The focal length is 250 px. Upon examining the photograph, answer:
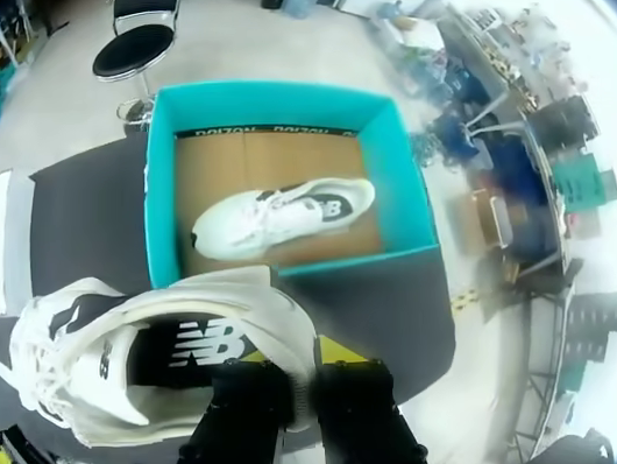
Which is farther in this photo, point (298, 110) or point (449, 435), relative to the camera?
point (449, 435)

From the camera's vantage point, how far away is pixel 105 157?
1.175 ft

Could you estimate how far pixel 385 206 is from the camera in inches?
18.59

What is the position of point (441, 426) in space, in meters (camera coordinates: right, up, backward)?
(1.121, -1.587, -1.333)

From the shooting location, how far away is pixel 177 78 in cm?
120.9

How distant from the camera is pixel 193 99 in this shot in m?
0.316

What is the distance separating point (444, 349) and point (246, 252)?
55.5cm

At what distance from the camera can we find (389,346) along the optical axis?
18.61 inches

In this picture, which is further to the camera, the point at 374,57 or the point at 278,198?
the point at 374,57

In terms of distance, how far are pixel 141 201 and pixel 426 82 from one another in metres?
2.094

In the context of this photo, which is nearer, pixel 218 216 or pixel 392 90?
pixel 218 216

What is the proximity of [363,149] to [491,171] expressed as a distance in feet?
6.887

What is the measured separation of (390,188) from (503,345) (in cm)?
250.1

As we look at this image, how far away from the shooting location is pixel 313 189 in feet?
1.194

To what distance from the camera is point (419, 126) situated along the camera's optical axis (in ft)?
5.700

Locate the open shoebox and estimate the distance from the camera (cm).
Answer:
[165, 197], 32.6 cm

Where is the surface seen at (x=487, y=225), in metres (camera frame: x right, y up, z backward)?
(1.422, 0.074, -1.585)

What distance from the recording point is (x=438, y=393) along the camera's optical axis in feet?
4.483
